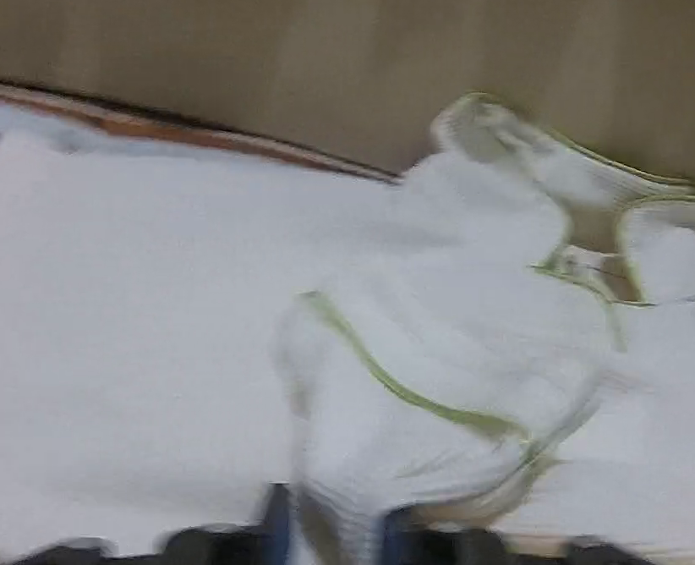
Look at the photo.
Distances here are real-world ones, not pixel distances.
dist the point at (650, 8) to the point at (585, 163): 99 mm
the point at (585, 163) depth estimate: 331 mm
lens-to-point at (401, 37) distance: 334 mm
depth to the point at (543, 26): 317 mm
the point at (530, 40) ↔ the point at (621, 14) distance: 54 mm
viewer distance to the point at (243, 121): 371 mm
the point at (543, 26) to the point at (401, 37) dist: 79 mm
